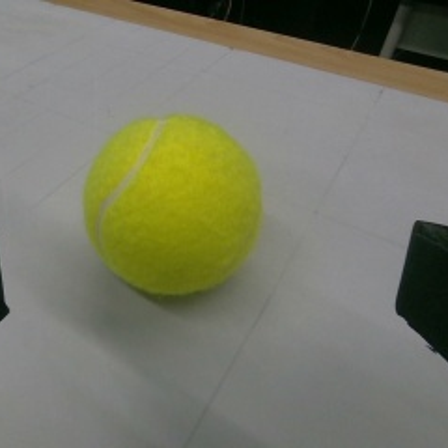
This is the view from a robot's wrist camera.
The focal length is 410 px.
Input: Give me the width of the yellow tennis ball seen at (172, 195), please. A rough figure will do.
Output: 60 mm
